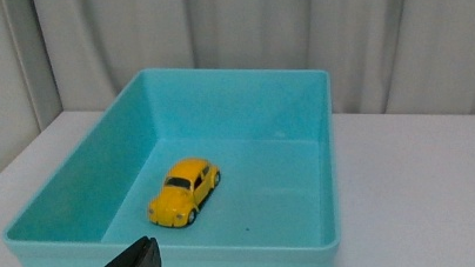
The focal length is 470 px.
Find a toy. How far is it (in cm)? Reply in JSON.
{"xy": [185, 192], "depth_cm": 47.2}
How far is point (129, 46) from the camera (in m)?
0.625
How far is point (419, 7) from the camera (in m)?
0.587
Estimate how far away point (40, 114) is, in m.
0.630
